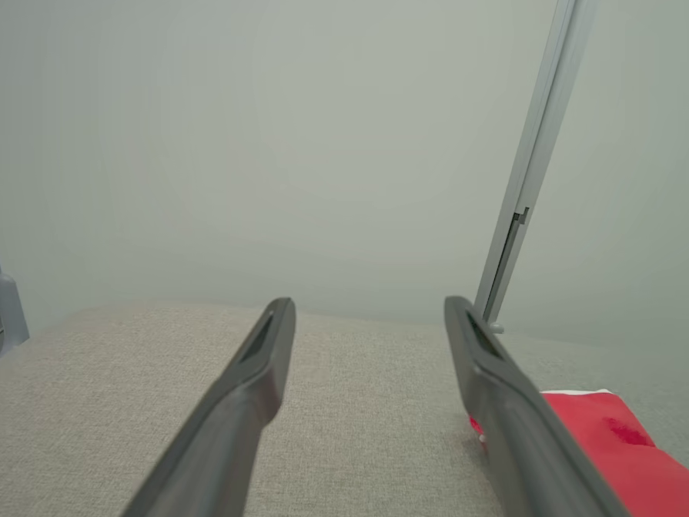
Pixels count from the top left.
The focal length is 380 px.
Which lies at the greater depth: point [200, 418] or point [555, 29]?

point [555, 29]

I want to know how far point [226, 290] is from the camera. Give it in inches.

approx. 31.5 inches

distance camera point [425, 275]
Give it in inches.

approx. 30.7 inches

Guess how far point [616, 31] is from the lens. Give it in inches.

approx. 24.4 inches

